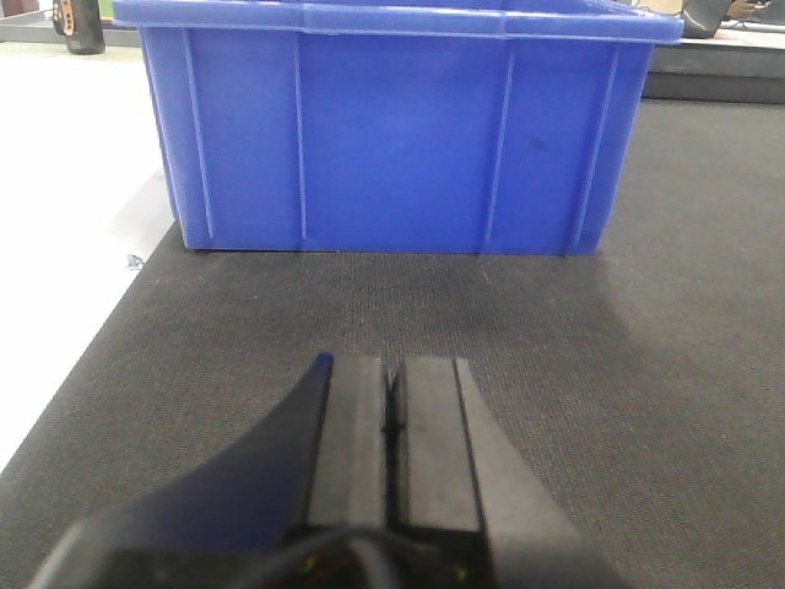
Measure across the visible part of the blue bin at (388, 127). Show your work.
Real size ≈ 31.3 cm
Edges: (160, 127), (631, 127)
Apparent size = 631 - 160 = 471 px
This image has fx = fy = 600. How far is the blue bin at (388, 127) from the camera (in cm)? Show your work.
Distance = focal length × real size / apparent size = 600 × 31.3 / 471 = 39.9 cm
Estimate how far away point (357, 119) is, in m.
0.396
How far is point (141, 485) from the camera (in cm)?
25.5
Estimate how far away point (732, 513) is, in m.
0.253
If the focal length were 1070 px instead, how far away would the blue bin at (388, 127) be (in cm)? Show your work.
Distance = focal length × real size / apparent size = 1070 × 31.3 / 471 = 71.1 cm
